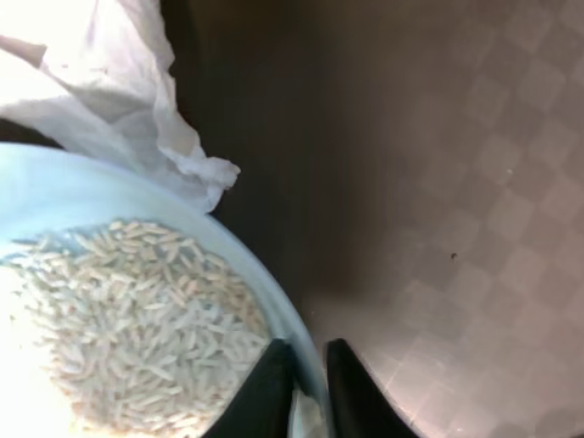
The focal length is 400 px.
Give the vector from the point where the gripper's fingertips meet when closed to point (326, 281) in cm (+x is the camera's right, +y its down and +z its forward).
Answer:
(0.8, -1.5, 2.3)

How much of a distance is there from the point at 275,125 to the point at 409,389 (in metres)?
0.090

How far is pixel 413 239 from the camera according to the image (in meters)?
0.117

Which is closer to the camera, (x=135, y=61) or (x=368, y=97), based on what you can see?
(x=135, y=61)

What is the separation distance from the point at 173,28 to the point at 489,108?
94 mm

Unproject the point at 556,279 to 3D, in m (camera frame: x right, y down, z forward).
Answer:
(0.082, 0.019, 0.119)

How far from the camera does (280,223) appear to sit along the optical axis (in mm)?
116

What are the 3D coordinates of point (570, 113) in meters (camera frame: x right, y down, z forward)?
(0.083, -0.032, 0.115)

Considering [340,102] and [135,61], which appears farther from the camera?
[340,102]

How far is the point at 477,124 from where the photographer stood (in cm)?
11.5

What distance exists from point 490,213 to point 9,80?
0.427 feet

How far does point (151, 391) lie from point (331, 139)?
0.085 meters

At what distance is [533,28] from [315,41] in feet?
0.211

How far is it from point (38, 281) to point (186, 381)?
46 mm

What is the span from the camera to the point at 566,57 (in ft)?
0.372

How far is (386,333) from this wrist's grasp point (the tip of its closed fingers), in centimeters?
3.6

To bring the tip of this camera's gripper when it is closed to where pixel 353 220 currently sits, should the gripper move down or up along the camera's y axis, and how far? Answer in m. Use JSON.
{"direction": "up", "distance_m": 0.033}

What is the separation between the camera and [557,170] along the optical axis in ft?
0.381

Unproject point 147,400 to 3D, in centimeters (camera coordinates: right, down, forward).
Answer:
(-3.8, 4.8, 10.5)

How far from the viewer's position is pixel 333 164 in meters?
0.115

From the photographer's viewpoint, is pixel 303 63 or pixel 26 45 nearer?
pixel 26 45

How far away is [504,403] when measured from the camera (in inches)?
4.81

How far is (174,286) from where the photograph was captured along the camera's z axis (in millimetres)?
106

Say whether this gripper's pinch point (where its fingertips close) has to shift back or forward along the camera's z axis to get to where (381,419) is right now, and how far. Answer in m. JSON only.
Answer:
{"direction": "back", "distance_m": 0.035}

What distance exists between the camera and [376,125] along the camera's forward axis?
0.376ft
